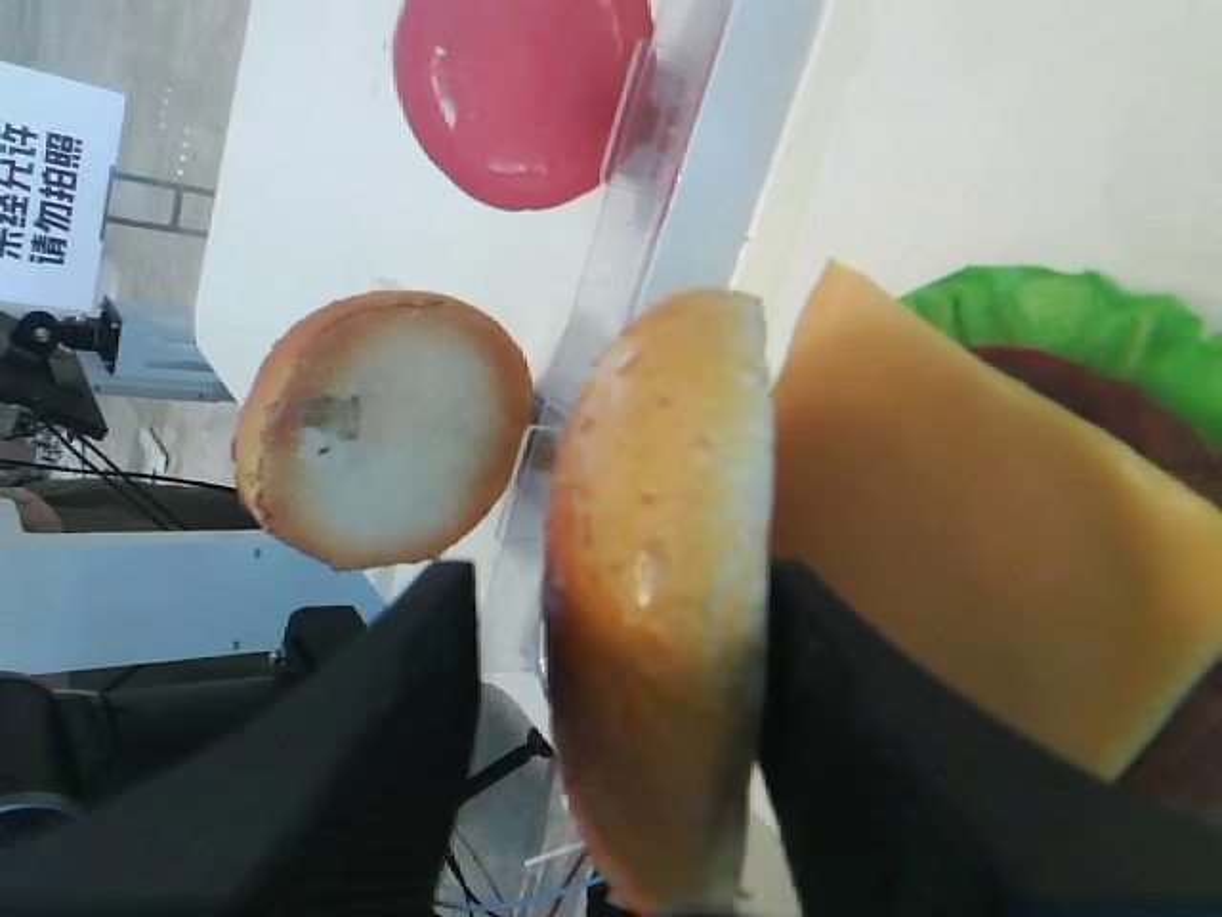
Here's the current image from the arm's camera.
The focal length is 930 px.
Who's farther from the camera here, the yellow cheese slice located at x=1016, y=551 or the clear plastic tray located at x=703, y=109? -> clear plastic tray
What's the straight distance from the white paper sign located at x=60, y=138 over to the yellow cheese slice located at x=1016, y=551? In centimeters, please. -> 256.9
